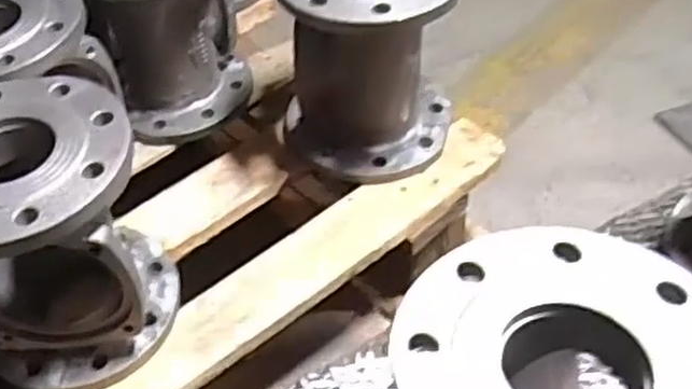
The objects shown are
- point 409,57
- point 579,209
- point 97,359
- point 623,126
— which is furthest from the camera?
point 623,126

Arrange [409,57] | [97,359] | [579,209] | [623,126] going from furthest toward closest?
[623,126]
[579,209]
[409,57]
[97,359]

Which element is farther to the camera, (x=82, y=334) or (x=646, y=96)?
(x=646, y=96)

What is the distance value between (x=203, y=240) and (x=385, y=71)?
0.882ft

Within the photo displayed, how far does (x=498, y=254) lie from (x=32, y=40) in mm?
492

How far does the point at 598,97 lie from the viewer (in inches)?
49.07

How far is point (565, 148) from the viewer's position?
3.903 ft

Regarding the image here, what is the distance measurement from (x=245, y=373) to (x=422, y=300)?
0.44 metres

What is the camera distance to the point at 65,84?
664mm

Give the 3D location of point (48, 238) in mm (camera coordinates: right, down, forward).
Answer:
(-221, 33, 560)

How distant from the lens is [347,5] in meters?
0.73

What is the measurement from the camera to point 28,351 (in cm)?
72.7

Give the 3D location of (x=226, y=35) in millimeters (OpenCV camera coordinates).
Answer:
(-150, -199, 957)

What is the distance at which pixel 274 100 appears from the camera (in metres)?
0.98

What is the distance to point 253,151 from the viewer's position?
901mm

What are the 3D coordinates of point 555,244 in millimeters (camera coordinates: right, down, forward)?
(129, 31, 488)

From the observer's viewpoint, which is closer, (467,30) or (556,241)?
(556,241)

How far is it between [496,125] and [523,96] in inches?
2.97

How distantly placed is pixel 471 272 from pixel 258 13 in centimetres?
75.2

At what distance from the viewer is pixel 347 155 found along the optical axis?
0.88 meters

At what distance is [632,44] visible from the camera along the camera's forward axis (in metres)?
1.31

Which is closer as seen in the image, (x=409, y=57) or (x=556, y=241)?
(x=556, y=241)

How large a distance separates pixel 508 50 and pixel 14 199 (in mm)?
932
